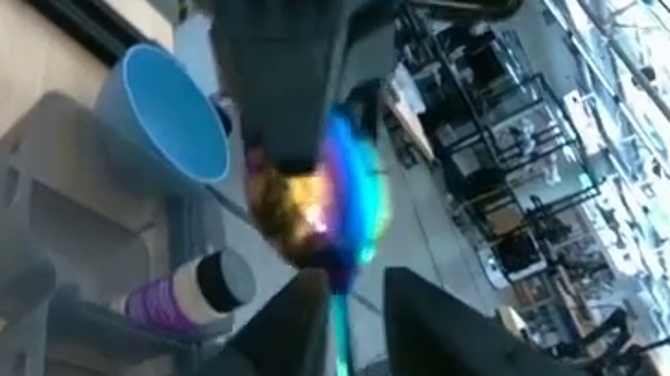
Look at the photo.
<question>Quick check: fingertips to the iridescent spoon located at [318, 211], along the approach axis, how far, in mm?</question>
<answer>29 millimeters</answer>
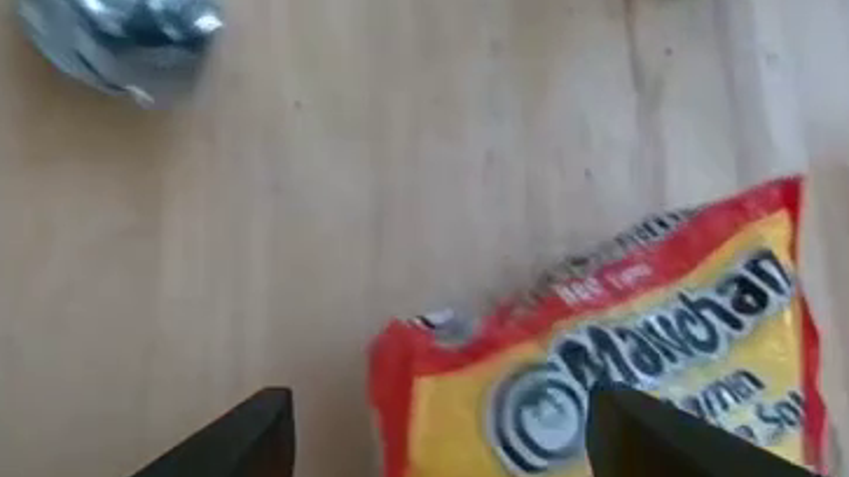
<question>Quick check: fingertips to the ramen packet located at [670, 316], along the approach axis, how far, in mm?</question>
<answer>47 millimeters</answer>
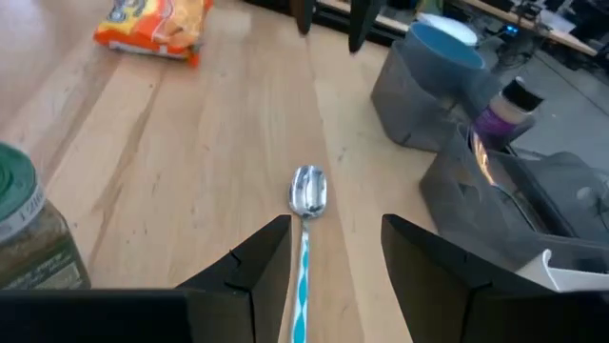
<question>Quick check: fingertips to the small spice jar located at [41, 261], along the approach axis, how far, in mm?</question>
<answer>10 millimeters</answer>
